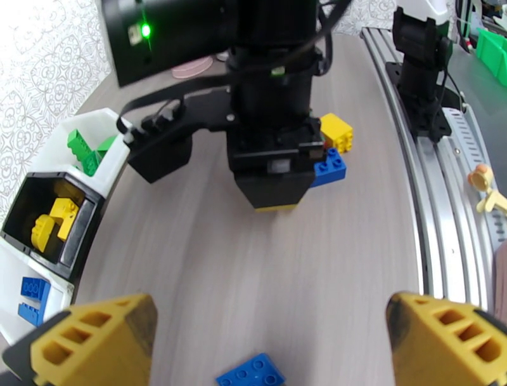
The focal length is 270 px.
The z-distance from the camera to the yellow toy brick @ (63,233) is 25.8cm.
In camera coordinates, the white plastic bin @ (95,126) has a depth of 35.1cm.
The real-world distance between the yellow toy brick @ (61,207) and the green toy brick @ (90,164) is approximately 8.7cm.
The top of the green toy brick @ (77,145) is 6.8cm above the work surface.
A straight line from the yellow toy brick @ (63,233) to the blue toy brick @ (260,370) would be 28.6cm long.
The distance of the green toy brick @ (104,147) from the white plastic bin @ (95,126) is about 4.6cm.
